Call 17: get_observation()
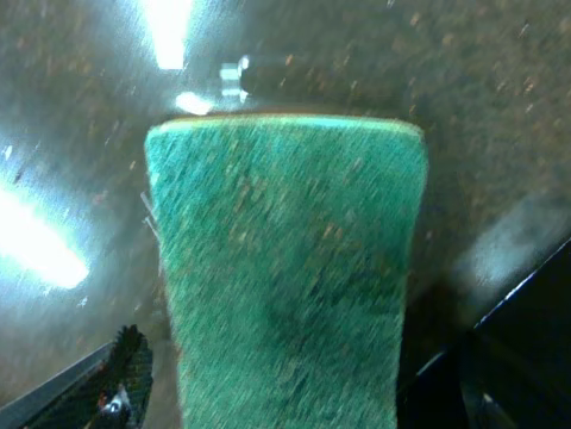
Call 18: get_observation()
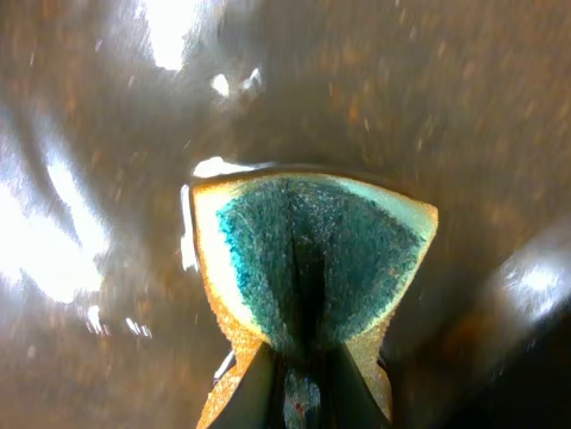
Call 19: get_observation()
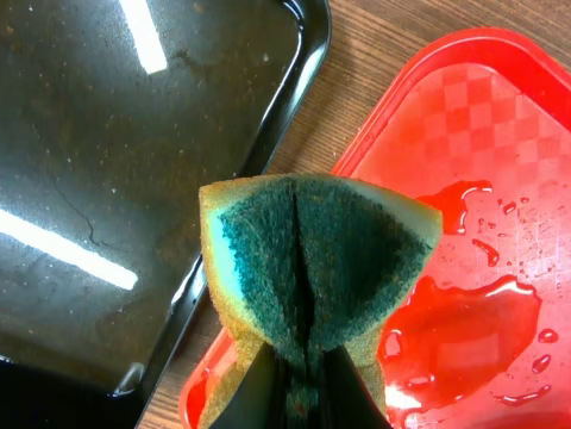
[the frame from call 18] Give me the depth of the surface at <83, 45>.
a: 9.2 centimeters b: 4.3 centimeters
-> a
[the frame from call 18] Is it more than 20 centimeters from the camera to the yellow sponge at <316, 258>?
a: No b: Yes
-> a
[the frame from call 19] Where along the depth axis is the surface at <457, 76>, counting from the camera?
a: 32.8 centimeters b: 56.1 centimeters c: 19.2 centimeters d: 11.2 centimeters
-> c
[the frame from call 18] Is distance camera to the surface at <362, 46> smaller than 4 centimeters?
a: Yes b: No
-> b
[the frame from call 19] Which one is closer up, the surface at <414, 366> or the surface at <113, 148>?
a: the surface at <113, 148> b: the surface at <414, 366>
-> a
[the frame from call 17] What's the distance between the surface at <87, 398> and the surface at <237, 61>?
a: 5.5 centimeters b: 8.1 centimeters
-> b
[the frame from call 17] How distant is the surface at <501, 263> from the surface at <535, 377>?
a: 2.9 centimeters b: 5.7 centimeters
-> b
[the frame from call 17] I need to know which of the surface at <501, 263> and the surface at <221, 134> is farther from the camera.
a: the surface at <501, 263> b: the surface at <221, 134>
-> a
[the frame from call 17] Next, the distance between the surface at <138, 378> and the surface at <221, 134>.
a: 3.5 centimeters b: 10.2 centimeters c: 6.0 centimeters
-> c
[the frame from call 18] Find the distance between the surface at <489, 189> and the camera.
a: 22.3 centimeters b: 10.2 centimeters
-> b
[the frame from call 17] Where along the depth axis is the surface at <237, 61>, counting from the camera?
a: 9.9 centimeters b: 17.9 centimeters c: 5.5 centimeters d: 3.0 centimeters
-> a
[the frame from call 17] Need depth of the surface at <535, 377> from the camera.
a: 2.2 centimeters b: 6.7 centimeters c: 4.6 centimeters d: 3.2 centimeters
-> b
